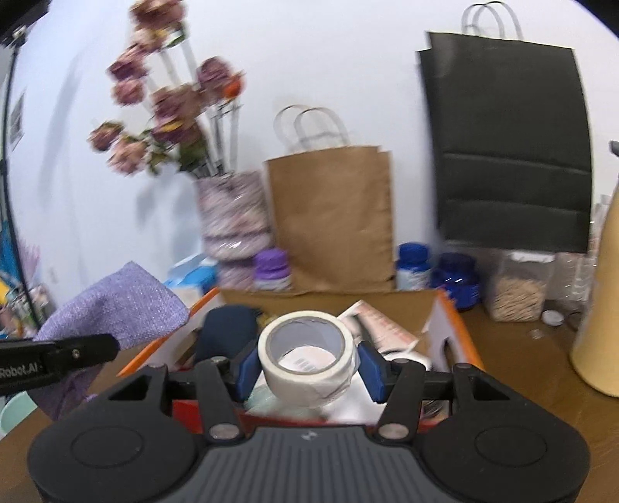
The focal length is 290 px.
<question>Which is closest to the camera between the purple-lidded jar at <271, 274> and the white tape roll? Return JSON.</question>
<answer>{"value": "white tape roll"}</answer>
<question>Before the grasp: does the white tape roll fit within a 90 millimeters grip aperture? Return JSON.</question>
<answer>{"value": true}</answer>
